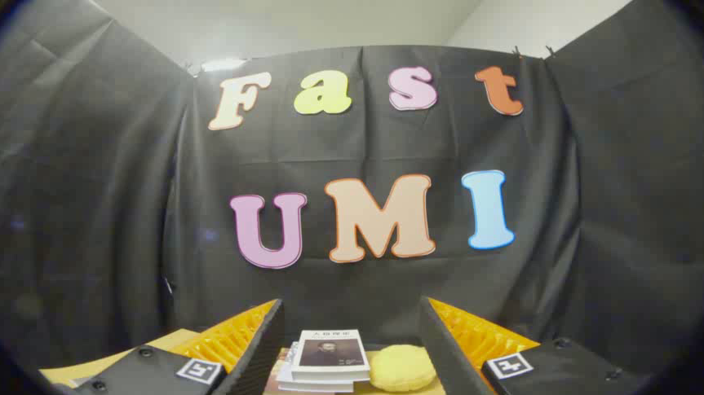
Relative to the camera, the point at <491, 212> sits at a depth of 88.6 centimetres.
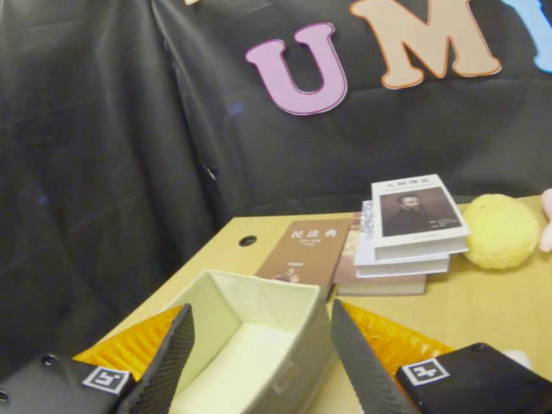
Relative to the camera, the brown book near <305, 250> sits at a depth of 61.7 centimetres.
